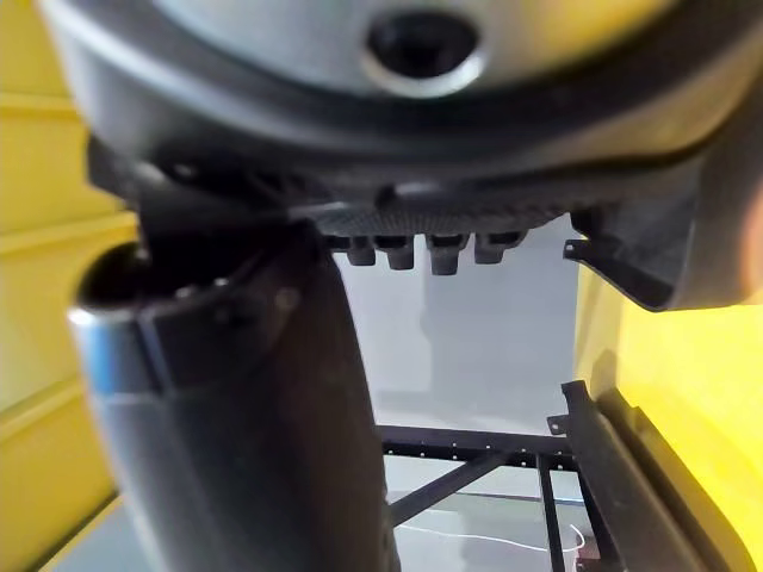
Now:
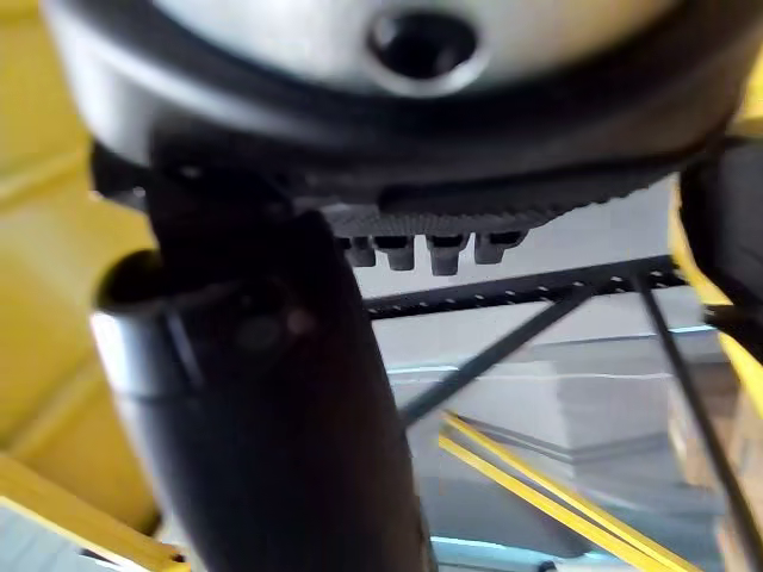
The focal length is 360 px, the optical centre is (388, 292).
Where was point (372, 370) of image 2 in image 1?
on the gripper
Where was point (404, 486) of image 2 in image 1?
on the gripper
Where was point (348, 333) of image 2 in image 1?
on the gripper
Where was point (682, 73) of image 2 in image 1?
on the gripper
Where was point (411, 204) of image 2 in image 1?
on the gripper
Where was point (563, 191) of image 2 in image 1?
on the gripper
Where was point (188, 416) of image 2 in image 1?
on the gripper
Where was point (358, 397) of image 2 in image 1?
on the gripper
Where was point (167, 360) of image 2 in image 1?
on the gripper
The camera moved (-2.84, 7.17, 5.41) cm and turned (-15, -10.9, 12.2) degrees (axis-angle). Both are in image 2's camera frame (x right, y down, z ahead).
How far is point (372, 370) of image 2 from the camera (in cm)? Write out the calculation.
In image 1: it moves with the camera, so can't triangulate
Estimated depth ≈ 6.5 cm
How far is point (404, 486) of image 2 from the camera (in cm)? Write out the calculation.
In image 1: it moves with the camera, so can't triangulate
Estimated depth ≈ 7.0 cm
